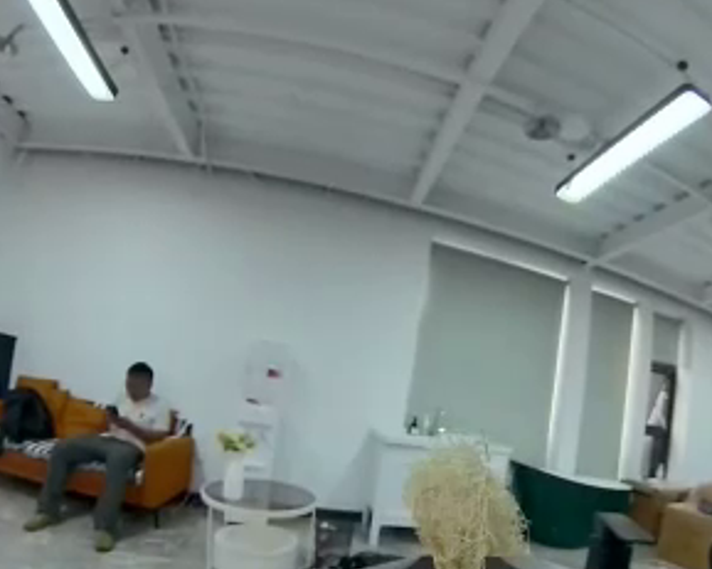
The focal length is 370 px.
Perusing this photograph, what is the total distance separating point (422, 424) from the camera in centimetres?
276.5

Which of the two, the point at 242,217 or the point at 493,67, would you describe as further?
the point at 242,217

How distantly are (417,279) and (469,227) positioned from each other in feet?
2.406

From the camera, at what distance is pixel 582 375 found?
3.141 metres

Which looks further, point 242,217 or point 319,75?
point 242,217

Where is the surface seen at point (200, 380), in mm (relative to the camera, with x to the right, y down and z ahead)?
(-1190, 675, 2783)

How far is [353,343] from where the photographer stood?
297.1 cm

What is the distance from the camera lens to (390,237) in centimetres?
325.2

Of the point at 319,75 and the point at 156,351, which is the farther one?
the point at 156,351

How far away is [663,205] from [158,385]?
4.191m

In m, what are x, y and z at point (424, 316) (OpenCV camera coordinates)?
(0.575, 0.261, 3.143)

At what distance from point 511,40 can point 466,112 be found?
0.567 meters

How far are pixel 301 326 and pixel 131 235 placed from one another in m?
1.584

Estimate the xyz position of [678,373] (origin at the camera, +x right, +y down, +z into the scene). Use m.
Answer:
(3.826, 0.894, 3.343)

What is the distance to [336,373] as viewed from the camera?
2894 millimetres

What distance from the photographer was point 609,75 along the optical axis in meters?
1.673

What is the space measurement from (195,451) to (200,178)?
216.5 cm

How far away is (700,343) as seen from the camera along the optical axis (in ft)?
10.959

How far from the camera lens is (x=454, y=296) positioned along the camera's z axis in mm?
3230

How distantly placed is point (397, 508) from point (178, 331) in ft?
6.848

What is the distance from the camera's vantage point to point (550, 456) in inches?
116.61
